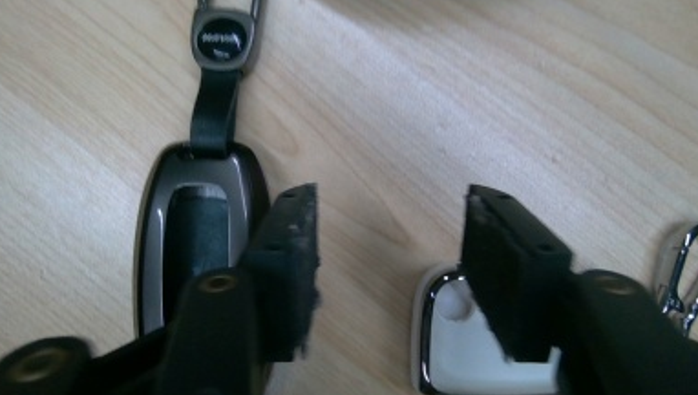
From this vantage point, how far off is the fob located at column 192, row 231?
12.0 centimeters
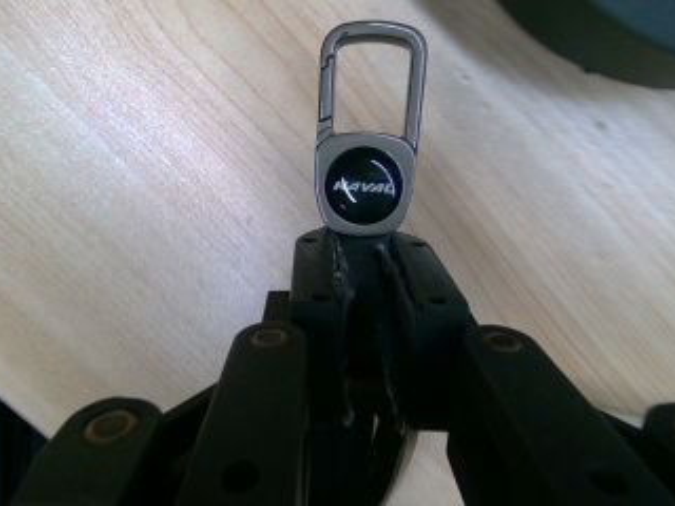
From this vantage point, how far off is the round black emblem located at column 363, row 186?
8.2 centimeters
